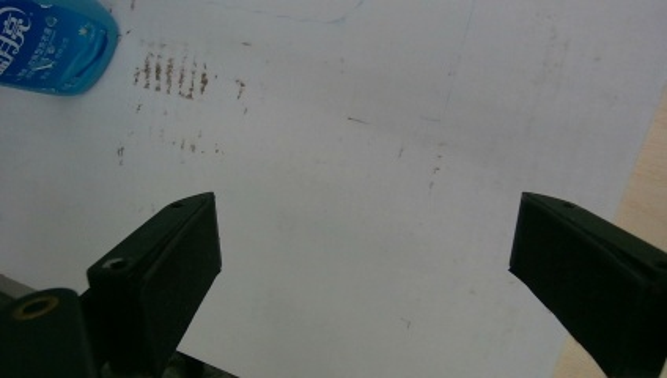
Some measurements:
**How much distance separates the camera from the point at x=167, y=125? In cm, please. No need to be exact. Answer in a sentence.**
The point at x=167, y=125 lies at roughly 29 centimetres from the camera.

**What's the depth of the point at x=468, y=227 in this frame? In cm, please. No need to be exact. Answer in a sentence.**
The distance from the camera to the point at x=468, y=227 is 24 centimetres.

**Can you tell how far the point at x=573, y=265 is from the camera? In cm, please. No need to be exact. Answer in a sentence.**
Measured from the camera, the point at x=573, y=265 is 7 centimetres away.

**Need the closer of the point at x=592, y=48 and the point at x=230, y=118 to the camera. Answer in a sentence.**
Comparing how far the point at x=592, y=48 and the point at x=230, y=118 are from the camera, the nearer is the point at x=592, y=48.

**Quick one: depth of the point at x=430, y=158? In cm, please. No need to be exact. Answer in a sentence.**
The estimated depth of the point at x=430, y=158 from the camera is 24 centimetres.

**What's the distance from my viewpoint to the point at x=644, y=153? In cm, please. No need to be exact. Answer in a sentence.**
In camera coordinates, the point at x=644, y=153 has a depth of 23 centimetres.

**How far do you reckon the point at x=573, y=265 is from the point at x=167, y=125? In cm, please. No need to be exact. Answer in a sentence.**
The point at x=167, y=125 lies at a distance from the point at x=573, y=265 of about 30 centimetres.

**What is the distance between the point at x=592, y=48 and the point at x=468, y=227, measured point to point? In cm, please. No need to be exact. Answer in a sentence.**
As the crow flies, the point at x=592, y=48 to the point at x=468, y=227 is 14 centimetres.

